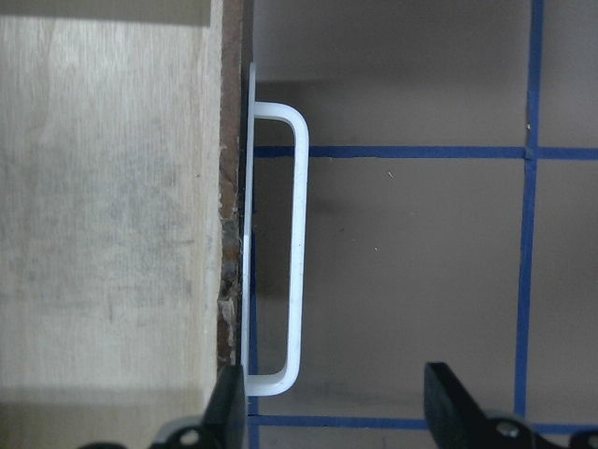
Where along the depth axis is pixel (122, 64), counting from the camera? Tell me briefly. About 9.9 inches.
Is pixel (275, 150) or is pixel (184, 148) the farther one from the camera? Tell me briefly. I'd go with pixel (275, 150).
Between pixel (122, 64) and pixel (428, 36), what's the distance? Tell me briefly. Estimated: 9.2 inches.
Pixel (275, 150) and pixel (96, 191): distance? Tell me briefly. 6.0 inches or so.
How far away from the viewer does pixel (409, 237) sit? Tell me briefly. 14.3 inches or so.
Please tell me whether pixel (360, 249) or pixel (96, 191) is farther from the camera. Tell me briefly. Pixel (360, 249).
